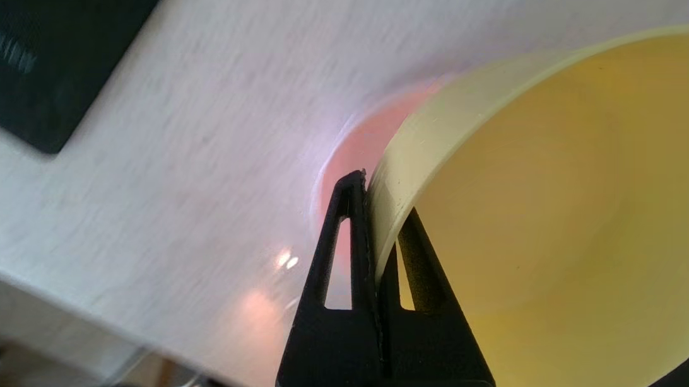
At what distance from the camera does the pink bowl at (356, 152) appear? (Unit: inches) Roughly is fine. 9
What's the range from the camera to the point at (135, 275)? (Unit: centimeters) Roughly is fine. 27
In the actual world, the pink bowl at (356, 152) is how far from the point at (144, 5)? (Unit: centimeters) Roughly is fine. 13
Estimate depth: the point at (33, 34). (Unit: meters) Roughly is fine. 0.19
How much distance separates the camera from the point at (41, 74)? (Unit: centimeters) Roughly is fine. 20
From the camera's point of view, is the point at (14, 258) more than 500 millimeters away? No.
